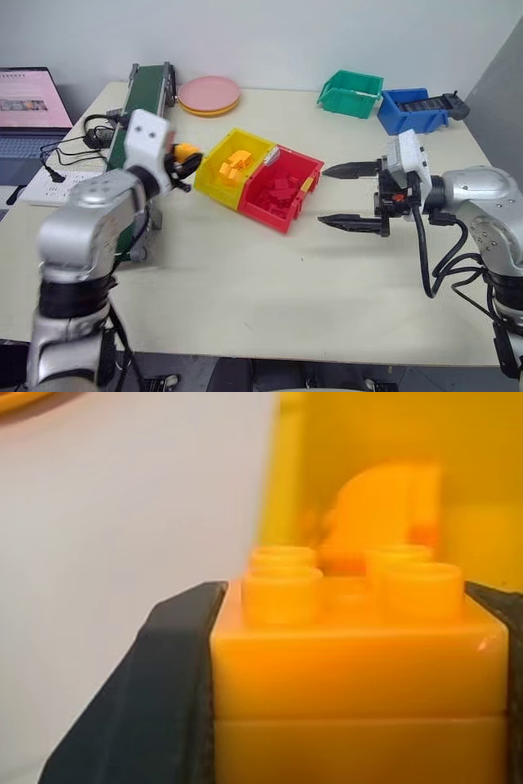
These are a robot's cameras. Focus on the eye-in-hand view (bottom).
<question>Find the depth of the block seen at (361, 735). I need it in cm.</question>
<answer>7.8 cm or so.</answer>
<question>Pixel (345, 670) or pixel (428, 506), which one's closer?</question>
<answer>Looks like pixel (345, 670).</answer>
<question>How far does the camera sit from pixel (470, 764)? I need it in cm.</question>
<answer>7.7 cm.</answer>
